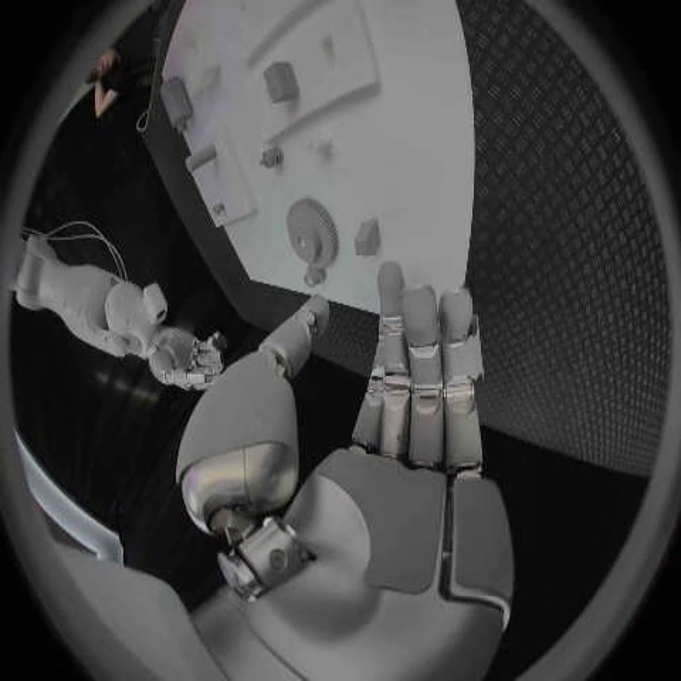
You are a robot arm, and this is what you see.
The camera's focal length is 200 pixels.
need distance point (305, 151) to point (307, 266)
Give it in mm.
About 118mm.
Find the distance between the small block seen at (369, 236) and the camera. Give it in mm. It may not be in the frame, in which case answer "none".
About 137mm.
